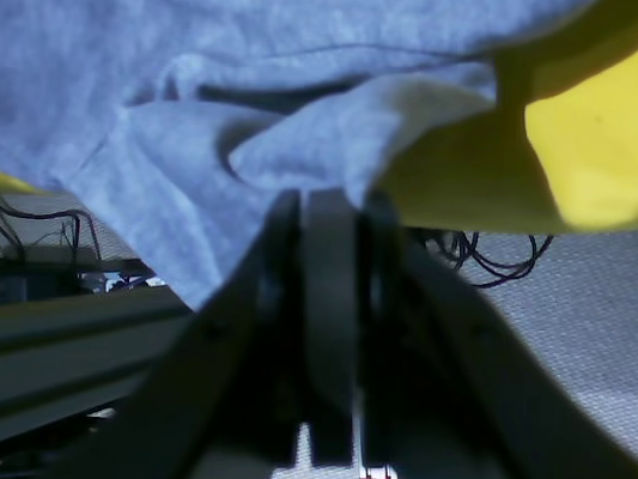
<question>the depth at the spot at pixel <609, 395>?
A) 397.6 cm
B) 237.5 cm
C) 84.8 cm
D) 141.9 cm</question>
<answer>C) 84.8 cm</answer>
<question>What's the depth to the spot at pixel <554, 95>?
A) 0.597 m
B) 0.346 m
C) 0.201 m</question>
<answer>C) 0.201 m</answer>
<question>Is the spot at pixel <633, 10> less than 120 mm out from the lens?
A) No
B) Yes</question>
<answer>A) No</answer>
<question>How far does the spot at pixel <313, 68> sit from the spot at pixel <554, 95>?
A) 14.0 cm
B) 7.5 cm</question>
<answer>B) 7.5 cm</answer>
